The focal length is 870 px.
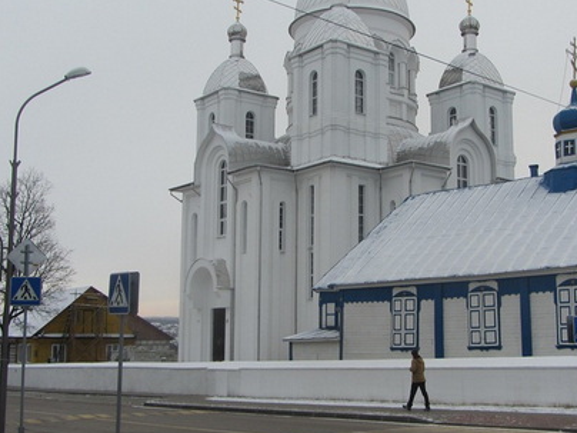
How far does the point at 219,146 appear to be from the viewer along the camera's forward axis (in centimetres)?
4324

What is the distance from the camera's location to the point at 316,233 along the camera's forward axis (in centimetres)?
3894

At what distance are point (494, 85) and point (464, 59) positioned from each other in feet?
7.46

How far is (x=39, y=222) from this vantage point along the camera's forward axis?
51040 millimetres

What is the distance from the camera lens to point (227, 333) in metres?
39.9

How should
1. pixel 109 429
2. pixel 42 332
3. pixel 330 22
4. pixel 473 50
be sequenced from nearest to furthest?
1. pixel 109 429
2. pixel 330 22
3. pixel 473 50
4. pixel 42 332

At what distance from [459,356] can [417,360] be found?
8656mm

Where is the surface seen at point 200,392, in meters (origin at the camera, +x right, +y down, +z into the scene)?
(-3.02, 6.07, 30.31)

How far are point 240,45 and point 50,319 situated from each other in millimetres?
25118

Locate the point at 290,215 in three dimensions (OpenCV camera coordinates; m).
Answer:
(0.11, -0.07, 40.13)

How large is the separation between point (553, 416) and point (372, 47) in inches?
1012

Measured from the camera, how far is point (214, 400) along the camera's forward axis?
2634 cm

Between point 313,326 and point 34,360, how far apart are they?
103ft

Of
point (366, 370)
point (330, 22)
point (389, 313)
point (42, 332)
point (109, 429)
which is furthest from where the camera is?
point (42, 332)

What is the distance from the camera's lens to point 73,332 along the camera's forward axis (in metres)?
65.0

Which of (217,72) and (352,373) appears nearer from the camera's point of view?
(352,373)

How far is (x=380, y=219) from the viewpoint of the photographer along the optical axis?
131 ft

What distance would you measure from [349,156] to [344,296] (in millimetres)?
9192

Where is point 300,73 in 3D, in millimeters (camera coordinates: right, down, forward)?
(584, -6685, 40896)

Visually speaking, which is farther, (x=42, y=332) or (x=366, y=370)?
(x=42, y=332)

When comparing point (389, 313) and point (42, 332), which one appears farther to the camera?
point (42, 332)

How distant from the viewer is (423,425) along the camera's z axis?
17.7 meters

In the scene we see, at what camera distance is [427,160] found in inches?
1603
